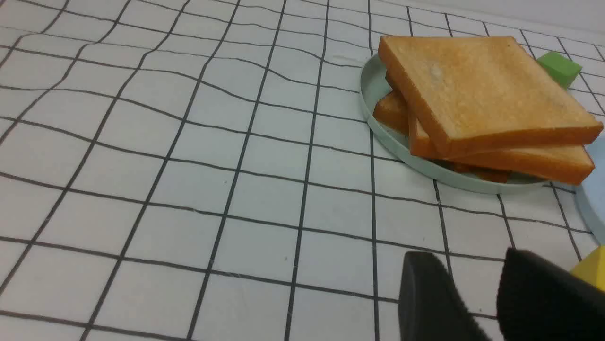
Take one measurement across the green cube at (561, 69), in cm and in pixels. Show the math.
Physical span ~ 3.5 cm
Opposite edges: (542, 56), (574, 78)
Apparent span = sqrt((574 - 542)**2 + (78 - 56)**2) = 39 px
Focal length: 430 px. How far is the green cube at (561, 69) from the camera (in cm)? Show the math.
Distance = focal length * physical span / apparent span = 430 * 3.5 / 39 = 38.6 cm
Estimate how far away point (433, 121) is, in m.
0.266
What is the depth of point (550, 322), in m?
0.094
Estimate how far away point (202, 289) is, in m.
0.212
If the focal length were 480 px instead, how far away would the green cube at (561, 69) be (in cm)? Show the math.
Distance = focal length * physical span / apparent span = 480 * 3.5 / 39 = 43.1 cm
